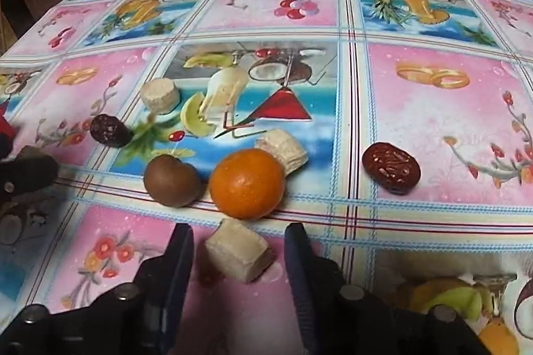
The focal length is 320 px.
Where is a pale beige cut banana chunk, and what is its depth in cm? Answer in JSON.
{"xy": [239, 250], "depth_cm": 11.4}
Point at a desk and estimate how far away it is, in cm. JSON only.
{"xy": [421, 227], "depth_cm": 11.8}
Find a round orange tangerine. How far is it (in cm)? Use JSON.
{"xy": [247, 182], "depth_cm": 12.2}
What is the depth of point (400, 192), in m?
0.131
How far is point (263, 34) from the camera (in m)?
0.235
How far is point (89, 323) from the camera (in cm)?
6.2
